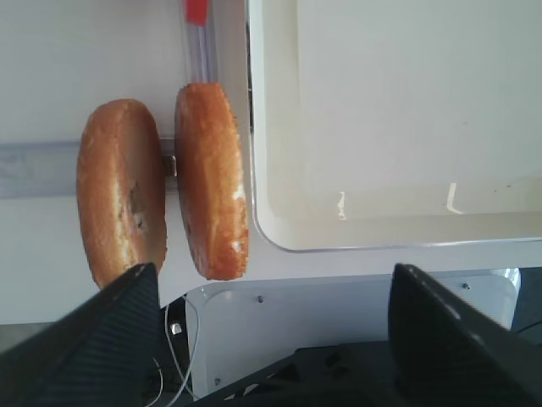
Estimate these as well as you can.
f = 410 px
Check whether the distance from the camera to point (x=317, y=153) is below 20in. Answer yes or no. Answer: Yes.
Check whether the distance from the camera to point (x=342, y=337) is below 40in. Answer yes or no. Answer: Yes.
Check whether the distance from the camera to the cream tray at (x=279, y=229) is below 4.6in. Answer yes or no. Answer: No.
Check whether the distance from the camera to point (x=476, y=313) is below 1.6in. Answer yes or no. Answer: No.
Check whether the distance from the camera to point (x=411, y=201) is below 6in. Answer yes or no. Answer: No.
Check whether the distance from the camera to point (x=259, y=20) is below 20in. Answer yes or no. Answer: Yes.
